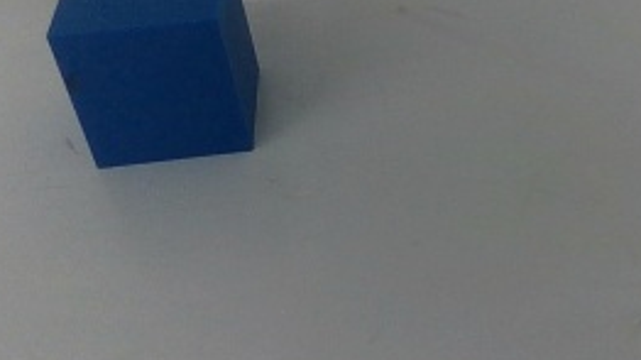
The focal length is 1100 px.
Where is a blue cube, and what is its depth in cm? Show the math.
Position in the image: (155, 55)
Edges: (57, 65), (252, 44)
Span in the image = sqrt((252 - 57)**2 + (65 - 44)**2) = 196 px
Actual span ~ 6.4 cm
Depth = focal length * actual span / span in the image = 1100 * 6.4 / 196 = 35.9 cm
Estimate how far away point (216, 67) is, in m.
0.347
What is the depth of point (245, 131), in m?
0.366
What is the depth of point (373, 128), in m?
0.375
